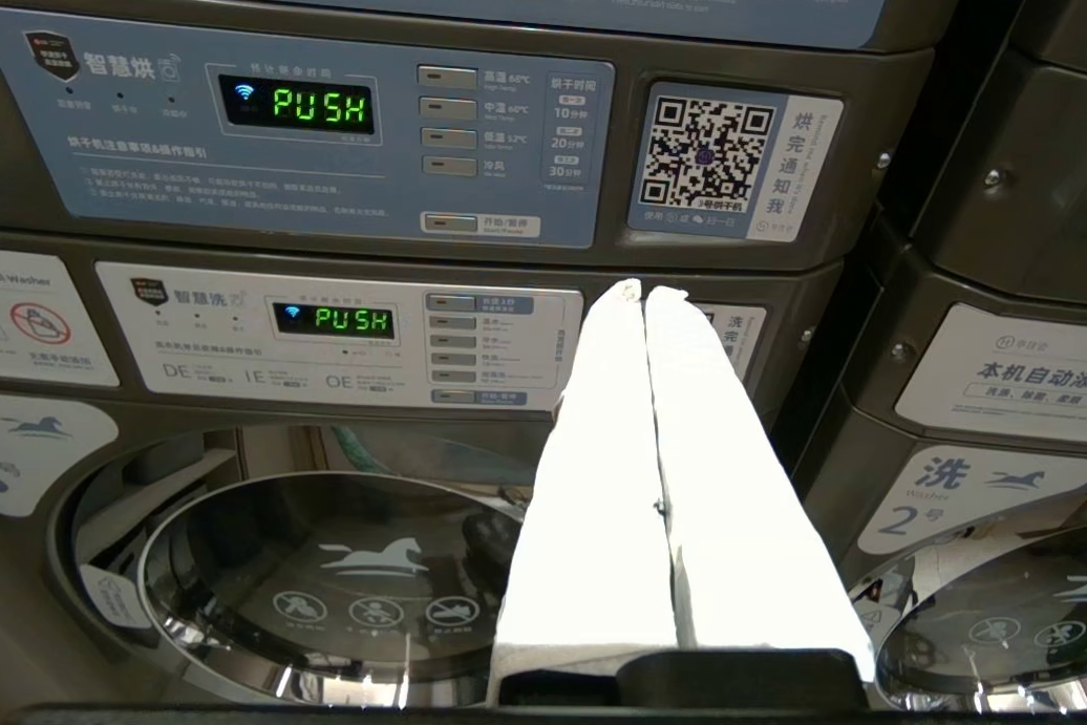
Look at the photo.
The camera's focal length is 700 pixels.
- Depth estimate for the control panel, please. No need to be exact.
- roughly 34 cm
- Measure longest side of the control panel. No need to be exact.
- roughly 28 cm
